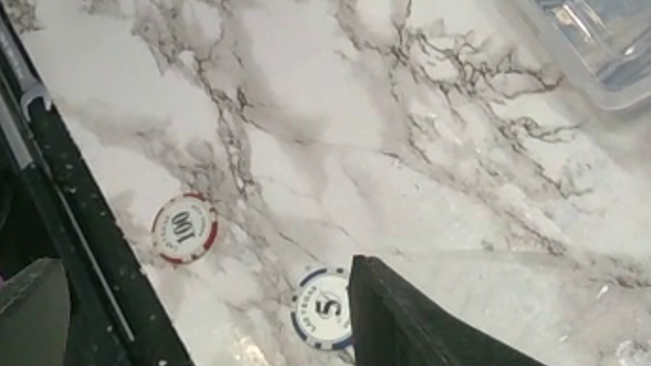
Query: Distance from the jaw tips to the blue-and-white chip at (325, 310) along the approach axis?
Result: Roughly 10.0 cm.
Query: Determine whether the red-rimmed chip at (185, 225) is within 11 cm of the end-effector fingertips.
Result: No.
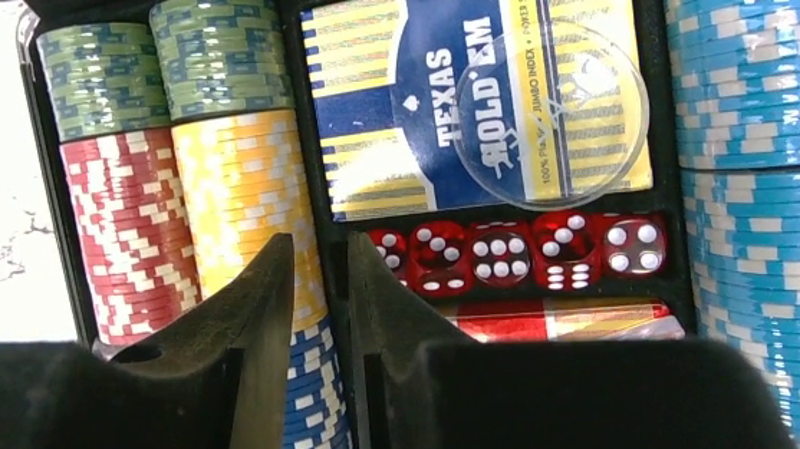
Query: Distance from the jaw tips to the blue-and-yellow card box at (385, 68) along the approach axis?
Result: Roughly 4.8 cm.
